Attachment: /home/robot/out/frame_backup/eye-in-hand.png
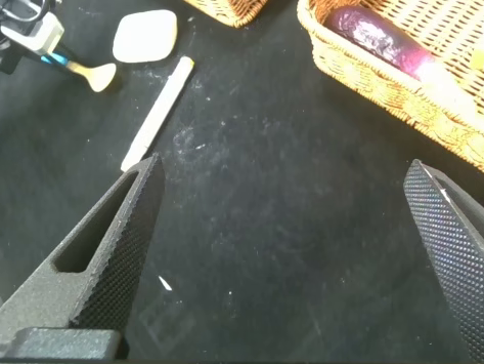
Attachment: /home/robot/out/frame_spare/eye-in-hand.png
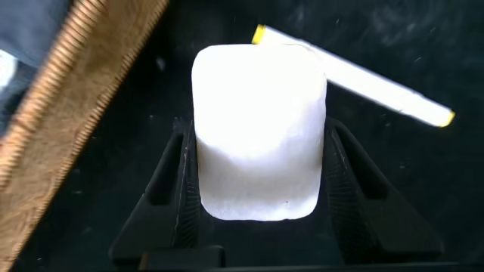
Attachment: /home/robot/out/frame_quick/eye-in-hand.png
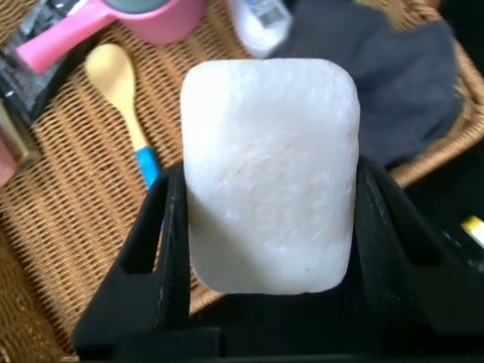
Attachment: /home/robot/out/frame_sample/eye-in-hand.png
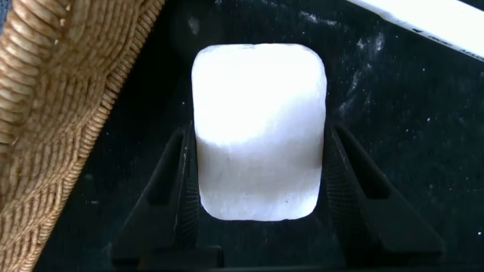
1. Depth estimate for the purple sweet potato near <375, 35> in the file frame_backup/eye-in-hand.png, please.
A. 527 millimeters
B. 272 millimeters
B
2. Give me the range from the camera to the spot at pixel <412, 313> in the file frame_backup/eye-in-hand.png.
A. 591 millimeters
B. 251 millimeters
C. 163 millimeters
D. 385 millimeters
B
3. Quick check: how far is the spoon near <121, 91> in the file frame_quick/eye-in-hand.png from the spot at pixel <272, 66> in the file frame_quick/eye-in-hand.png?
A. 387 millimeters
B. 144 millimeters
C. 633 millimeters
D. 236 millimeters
D
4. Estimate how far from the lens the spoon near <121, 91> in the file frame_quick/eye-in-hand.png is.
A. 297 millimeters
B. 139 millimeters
A
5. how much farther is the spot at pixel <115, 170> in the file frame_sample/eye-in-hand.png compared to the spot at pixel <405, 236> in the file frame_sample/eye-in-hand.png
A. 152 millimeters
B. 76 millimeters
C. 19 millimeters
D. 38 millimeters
B
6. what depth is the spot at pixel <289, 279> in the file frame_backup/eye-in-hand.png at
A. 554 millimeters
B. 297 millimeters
B
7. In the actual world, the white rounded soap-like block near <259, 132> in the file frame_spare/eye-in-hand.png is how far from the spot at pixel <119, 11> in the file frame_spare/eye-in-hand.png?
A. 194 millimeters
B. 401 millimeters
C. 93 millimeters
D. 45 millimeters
C
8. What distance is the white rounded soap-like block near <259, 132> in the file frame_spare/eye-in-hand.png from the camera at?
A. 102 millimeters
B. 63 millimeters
A
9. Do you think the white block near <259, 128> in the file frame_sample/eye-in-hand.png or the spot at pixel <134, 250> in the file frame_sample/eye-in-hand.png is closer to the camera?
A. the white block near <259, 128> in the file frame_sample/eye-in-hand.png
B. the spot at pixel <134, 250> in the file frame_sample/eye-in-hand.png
B
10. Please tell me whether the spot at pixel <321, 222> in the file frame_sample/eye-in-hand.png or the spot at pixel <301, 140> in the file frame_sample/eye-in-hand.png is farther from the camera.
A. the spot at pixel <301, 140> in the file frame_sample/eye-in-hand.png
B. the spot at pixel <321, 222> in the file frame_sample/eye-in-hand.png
B
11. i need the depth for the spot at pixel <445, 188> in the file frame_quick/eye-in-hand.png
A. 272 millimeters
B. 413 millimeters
A
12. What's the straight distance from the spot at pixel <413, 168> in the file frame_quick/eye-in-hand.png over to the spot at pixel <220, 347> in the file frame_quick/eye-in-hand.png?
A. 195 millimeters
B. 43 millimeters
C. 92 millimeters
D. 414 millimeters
A
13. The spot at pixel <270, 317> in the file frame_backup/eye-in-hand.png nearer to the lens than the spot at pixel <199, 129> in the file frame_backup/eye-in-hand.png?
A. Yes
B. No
A
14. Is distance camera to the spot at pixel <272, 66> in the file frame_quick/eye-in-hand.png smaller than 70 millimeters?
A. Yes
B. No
B
